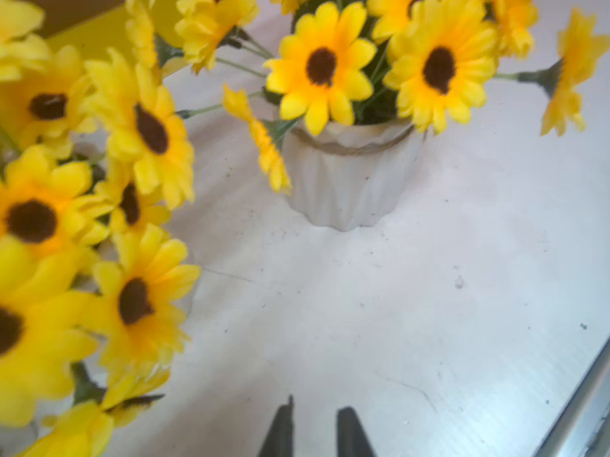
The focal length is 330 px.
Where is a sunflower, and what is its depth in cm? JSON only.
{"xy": [318, 78], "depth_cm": 11.7}
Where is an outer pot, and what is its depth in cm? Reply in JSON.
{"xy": [350, 168], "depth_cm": 17.7}
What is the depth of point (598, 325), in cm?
19.4
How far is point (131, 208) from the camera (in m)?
0.099
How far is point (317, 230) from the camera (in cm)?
22.1
